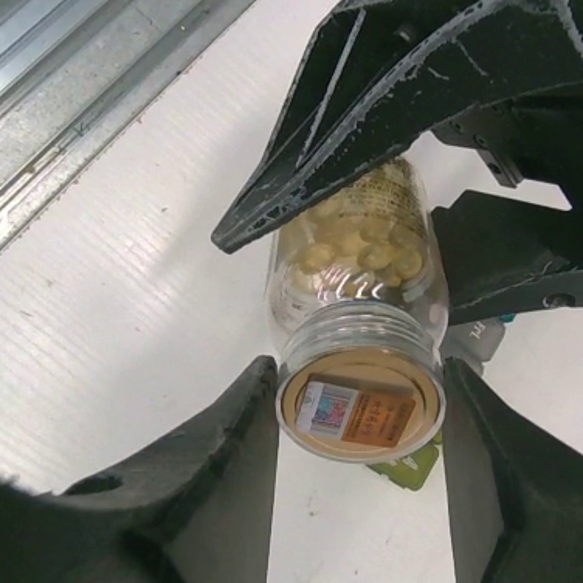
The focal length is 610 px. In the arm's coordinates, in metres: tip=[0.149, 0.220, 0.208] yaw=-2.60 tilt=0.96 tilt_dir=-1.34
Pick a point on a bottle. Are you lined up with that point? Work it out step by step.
Bottle: at (358, 301)
Spot straight below the gripper: (364, 373)
Error right in the image ~ -0.004 m
Error up in the image ~ 0.017 m
Image right, in the arm's axes = (cos(yaw), sin(yaw)) = (cos(-2.60), sin(-2.60)) = (-0.857, -0.516)
Image up, in the arm's axes = (-sin(yaw), cos(yaw)) = (0.516, -0.857)
Move = error right * image right + error up * image up = -0.004 * (-0.857, -0.516) + 0.017 * (0.516, -0.857) = (0.012, -0.013) m
Goal = tip + move = (0.149, 0.220) + (0.012, -0.013) = (0.161, 0.207) m
Distance to move = sqrt(0.012**2 + (-0.013)**2) = 0.018 m
Lined up (within 0.02 m)? 0.018 < 0.02, so yes
